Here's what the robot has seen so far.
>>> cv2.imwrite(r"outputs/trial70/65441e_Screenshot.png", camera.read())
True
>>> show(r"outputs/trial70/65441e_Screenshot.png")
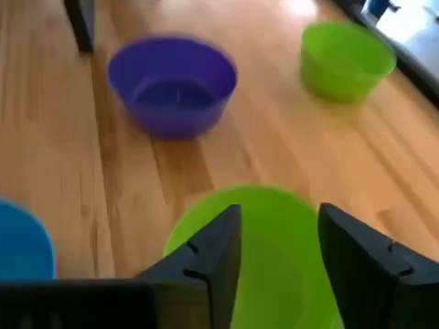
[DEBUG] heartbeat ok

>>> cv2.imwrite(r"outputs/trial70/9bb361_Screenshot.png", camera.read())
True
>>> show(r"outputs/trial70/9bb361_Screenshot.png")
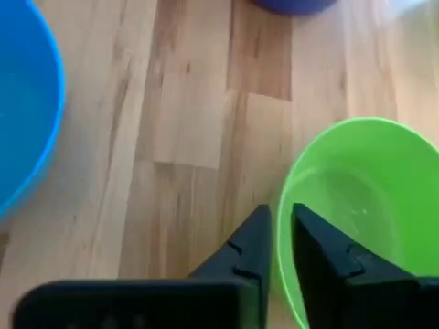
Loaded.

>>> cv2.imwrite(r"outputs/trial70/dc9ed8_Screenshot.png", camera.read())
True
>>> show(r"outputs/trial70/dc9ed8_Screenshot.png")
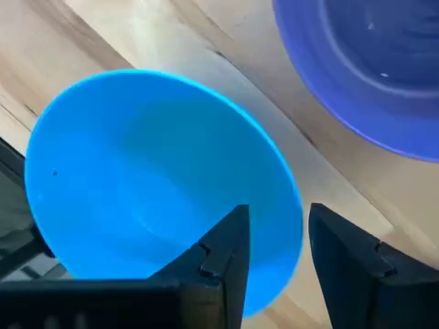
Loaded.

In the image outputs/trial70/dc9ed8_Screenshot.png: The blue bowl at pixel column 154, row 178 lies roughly 8 cm from the fingertips.
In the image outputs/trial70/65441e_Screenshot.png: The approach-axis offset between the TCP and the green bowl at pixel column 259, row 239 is 10 cm.
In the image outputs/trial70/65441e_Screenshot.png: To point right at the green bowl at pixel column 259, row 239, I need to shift 1 cm to the left and 8 cm down.
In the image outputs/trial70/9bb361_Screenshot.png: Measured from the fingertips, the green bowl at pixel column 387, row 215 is 10 cm away.
